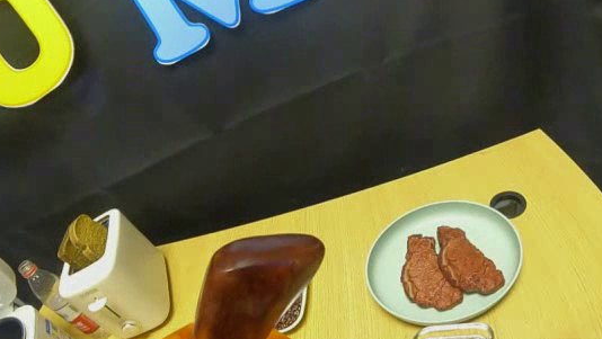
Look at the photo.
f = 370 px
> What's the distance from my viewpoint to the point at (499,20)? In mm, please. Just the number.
582
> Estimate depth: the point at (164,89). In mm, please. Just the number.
660
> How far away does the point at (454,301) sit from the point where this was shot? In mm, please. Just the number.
390
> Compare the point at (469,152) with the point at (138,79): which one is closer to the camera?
point at (138,79)
